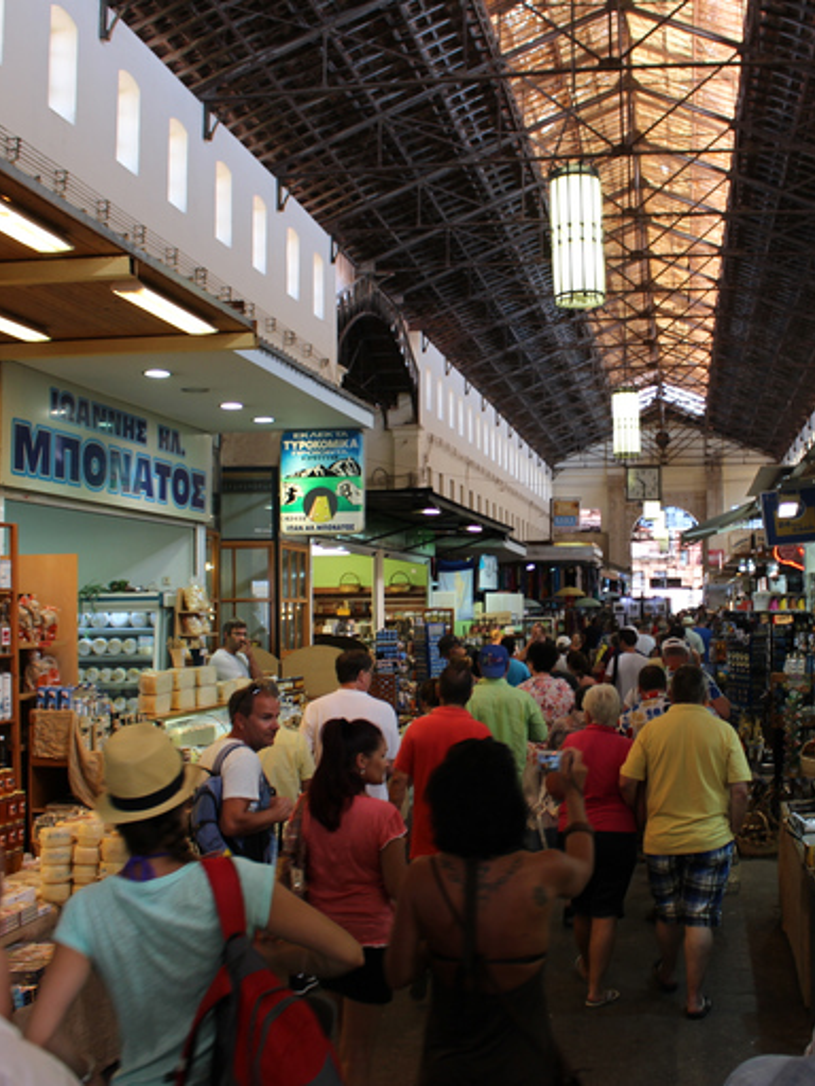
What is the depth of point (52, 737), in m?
6.703
